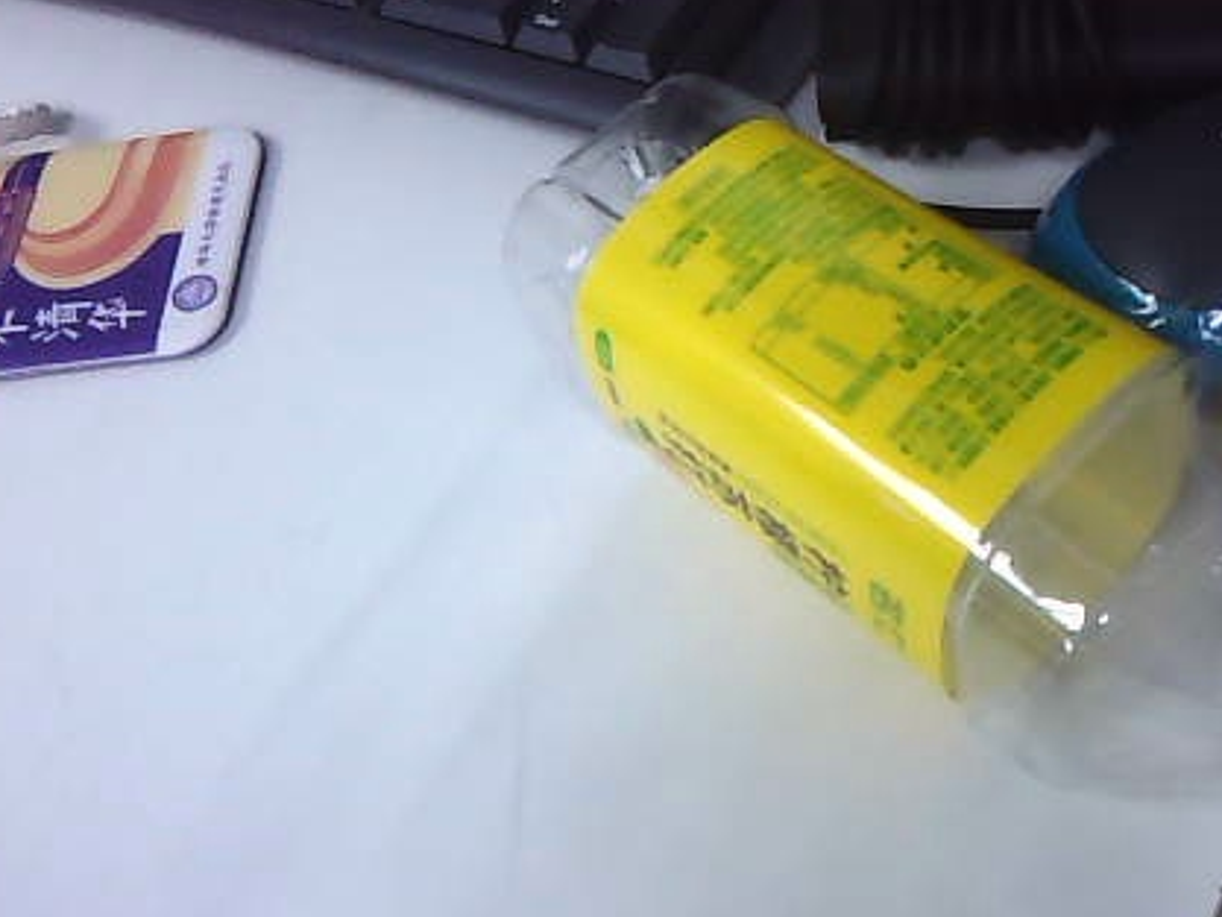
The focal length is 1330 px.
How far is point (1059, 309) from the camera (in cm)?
19.6
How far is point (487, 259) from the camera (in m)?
0.298
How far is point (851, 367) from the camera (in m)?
0.196
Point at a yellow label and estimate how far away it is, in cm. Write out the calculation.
Location: (836, 361)
Edges: (741, 516), (938, 218)
Size in the image = √((938 − 741)² + (516 − 218)²) = 357 px
Real size ≈ 5.7 cm
Distance from the camera = focal length × real size / size in the image = 1330 × 5.7 / 357 = 21.2 cm
